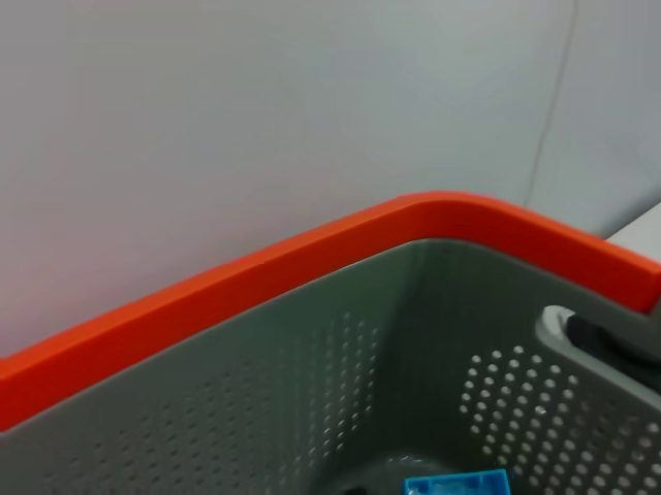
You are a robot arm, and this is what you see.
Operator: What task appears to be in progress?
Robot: Possibly picking or placing an item in a basket
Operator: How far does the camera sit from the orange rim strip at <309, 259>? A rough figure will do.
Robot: Somewhere near 11 inches.
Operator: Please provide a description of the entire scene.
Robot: The view looks into a grey plastic basket with perforated sides and a bright red-orange rim. A bright blue object is partly visible at the bottom edge of the image, and a dark object with a pale edge is at the right. Behind the basket is a plain, pale surface with a thin line running down its right part.
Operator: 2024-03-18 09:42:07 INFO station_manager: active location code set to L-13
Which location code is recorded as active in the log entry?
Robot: L-13
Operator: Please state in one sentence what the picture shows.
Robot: The picture shows the inside of a grey, perforated basket with a red-orange rim, with part of a blue object visible at the bottom, against a pale background.
